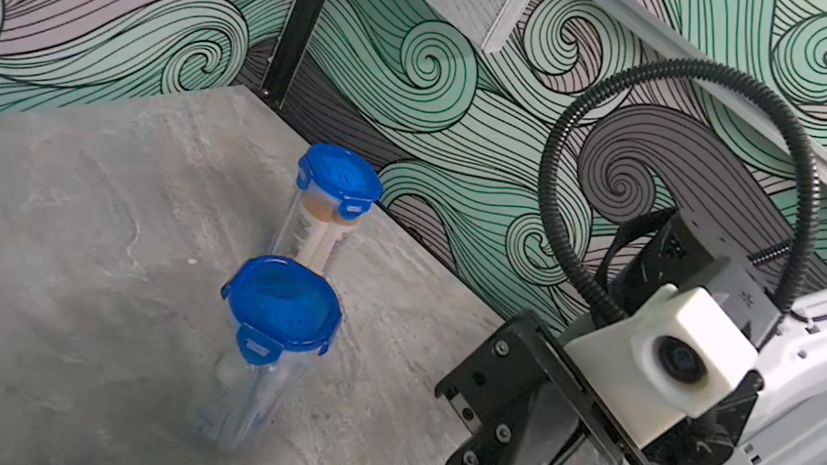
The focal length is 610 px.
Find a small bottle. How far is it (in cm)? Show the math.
Location: (284, 308)
Edges: (192, 417), (313, 273)
Size in the image = sqrt((313 - 192)**2 + (417 - 273)**2) = 188 px
Real size ~ 15.0 cm
Depth = focal length * real size / size in the image = 610 * 15.0 / 188 = 48.7 cm
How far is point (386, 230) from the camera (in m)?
0.867
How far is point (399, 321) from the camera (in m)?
0.743
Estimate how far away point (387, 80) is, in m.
0.940
